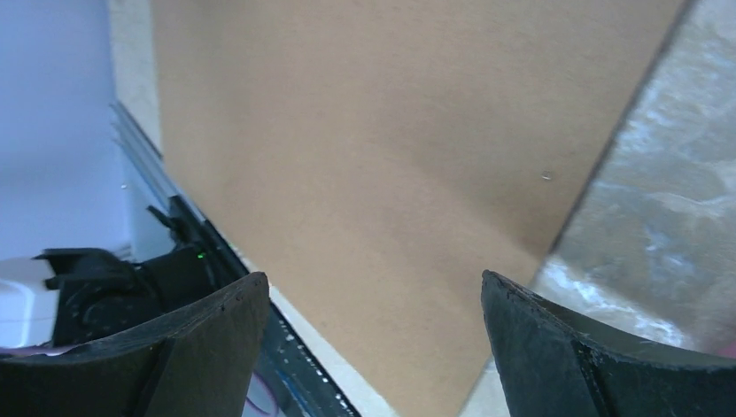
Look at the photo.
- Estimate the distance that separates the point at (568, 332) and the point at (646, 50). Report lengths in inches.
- 3.8 inches
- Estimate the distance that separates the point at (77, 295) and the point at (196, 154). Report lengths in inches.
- 6.1 inches
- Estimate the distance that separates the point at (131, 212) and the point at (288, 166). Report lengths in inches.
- 19.0 inches
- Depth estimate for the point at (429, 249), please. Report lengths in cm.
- 20.2 centimeters
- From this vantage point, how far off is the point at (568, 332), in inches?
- 3.3 inches
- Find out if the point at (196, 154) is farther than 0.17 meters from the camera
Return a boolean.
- true
